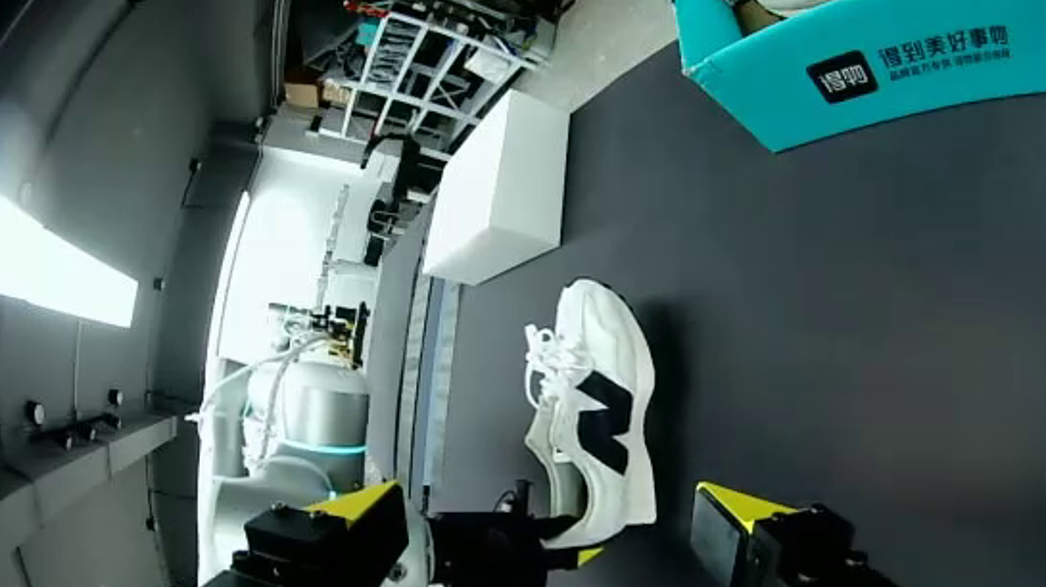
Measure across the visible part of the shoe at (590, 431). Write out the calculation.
Real span: about 28.2 cm
Opposite edges: (588, 280), (592, 545)
Apparent span = sqrt((592 - 588)^2 + (545 - 280)^2) = 265 px
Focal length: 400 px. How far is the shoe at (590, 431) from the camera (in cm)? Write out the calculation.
Distance from the camera = focal length * real span / apparent span = 400 * 28.2 / 265 = 42.6 cm
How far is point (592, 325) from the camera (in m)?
0.41
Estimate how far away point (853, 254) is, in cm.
28.3
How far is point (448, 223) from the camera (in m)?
0.81
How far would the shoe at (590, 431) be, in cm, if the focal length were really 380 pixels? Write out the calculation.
Distance from the camera = focal length * real span / apparent span = 380 * 28.2 / 265 = 40.4 cm
